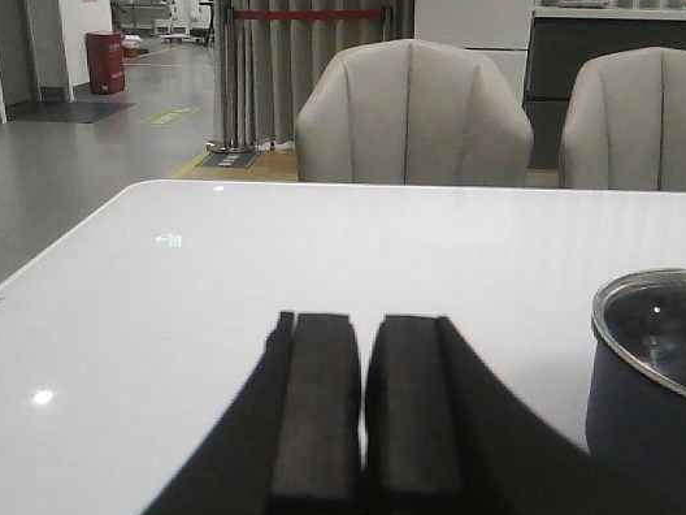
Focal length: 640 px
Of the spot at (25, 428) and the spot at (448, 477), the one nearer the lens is the spot at (448, 477).
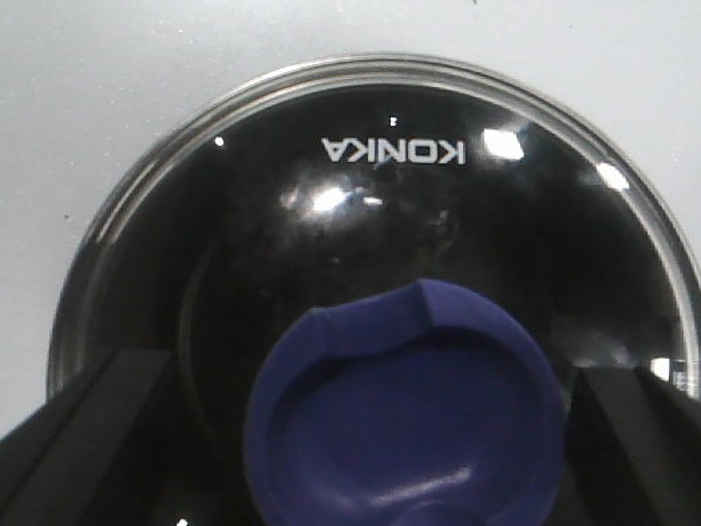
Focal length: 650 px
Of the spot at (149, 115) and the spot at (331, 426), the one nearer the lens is the spot at (331, 426).
